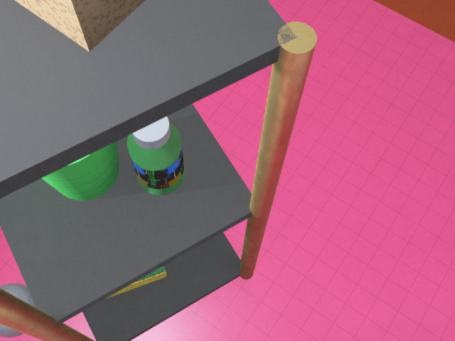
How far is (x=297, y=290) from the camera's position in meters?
0.714

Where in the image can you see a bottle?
(158, 157)

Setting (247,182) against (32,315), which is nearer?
(32,315)

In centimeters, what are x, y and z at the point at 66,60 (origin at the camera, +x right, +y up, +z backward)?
(-7.8, 5.4, -25.7)

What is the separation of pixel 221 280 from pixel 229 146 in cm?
20.6

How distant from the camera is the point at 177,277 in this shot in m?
0.706

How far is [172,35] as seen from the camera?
0.867ft

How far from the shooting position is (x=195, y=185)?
1.627 ft

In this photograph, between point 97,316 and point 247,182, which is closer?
point 97,316

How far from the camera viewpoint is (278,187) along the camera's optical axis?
0.776 meters

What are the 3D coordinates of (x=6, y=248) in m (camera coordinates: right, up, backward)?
(-0.305, -0.107, -0.731)

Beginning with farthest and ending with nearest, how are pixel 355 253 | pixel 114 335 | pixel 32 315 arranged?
pixel 355 253 > pixel 114 335 > pixel 32 315

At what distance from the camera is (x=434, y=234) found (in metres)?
0.751

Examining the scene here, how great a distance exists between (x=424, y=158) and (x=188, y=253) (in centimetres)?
38.3

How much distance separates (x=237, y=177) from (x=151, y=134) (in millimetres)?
117

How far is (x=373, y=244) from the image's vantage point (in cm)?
74.3

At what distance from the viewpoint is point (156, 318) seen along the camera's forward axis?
0.683 meters

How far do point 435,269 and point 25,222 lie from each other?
540 millimetres
